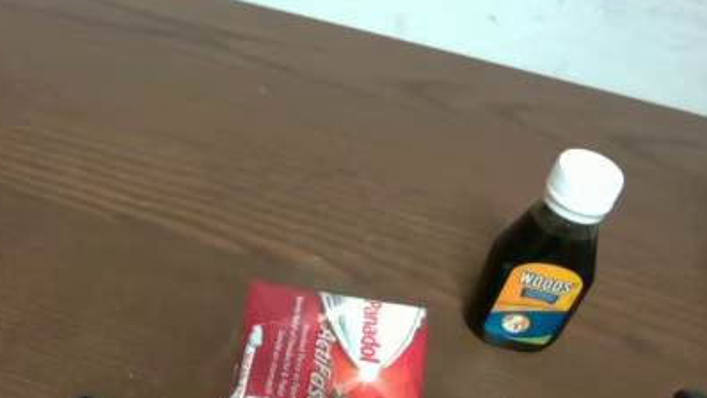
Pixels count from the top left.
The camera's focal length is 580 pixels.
Q1. Less than 0.7m from the camera: is that where the spot at <25, 84> is?
A: Yes
B: No
A1. A

Q2. Depth reading at the spot at <391, 178>?
A: 0.114m
B: 0.269m
C: 0.175m
D: 0.412m
A2. D

Q3. The spot at <290, 295> or the spot at <91, 226>: which one is nearer the camera?
A: the spot at <290, 295>
B: the spot at <91, 226>
A3. A

Q4. How far does the spot at <91, 226> sit from the spot at <201, 318>?
A: 0.023m
B: 0.093m
C: 0.046m
D: 0.011m
A4. B

Q5. Compute the depth of the spot at <402, 164> in camera coordinates.
A: 0.764m
B: 0.426m
A5. B

Q6. how far away is the spot at <290, 295> from the spot at <691, 114>
A: 4.042m
B: 2.027m
C: 1.016m
D: 0.510m
A6. D

